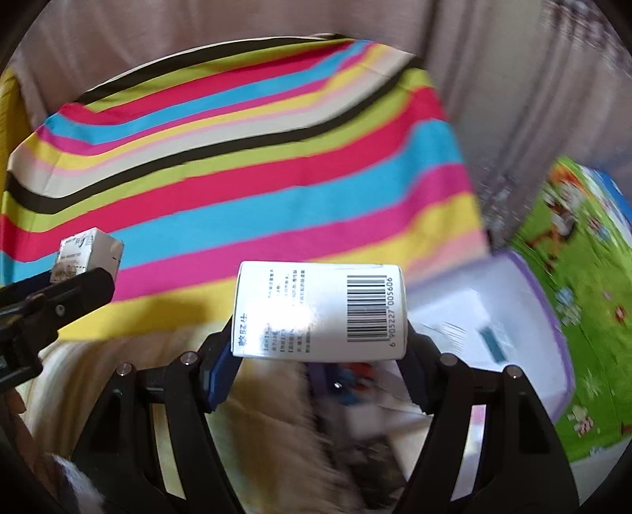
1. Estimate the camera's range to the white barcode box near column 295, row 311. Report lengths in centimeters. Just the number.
8.9
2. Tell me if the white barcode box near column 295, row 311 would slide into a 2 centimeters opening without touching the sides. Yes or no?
no
